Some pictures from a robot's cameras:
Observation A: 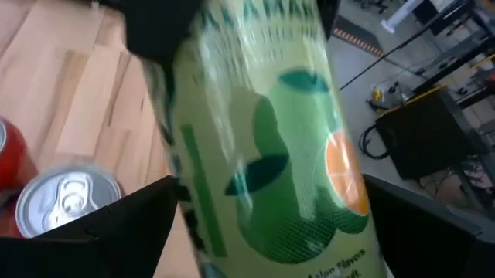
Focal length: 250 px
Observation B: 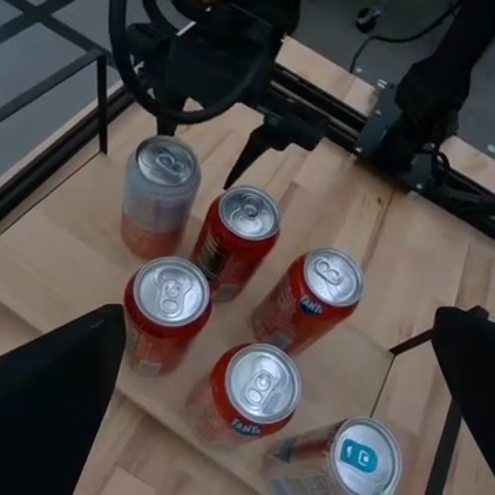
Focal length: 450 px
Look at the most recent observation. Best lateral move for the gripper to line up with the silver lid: left.
